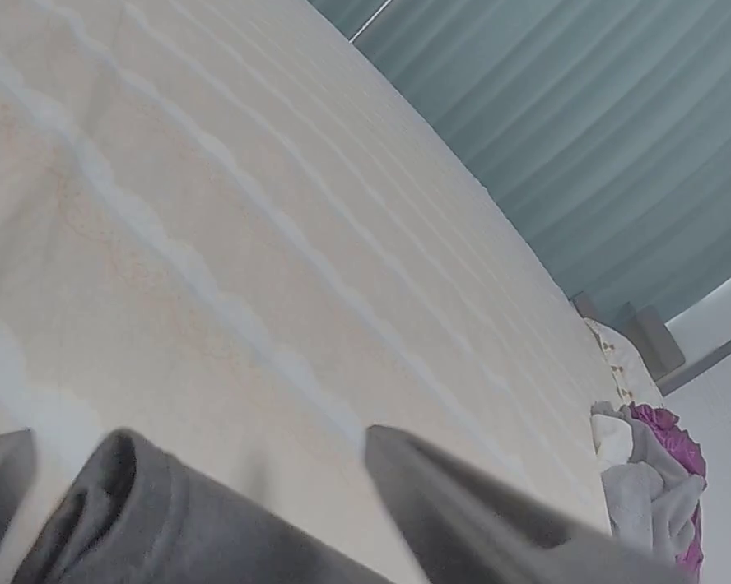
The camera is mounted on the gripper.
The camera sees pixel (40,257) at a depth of 10 centimetres.
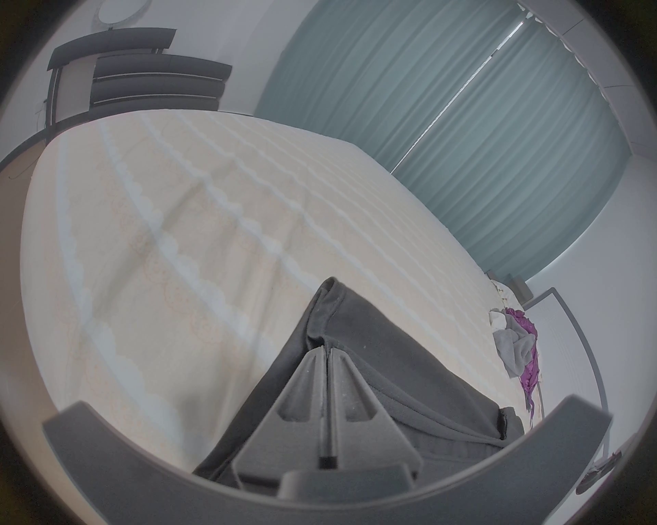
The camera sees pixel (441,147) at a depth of 108 centimetres.
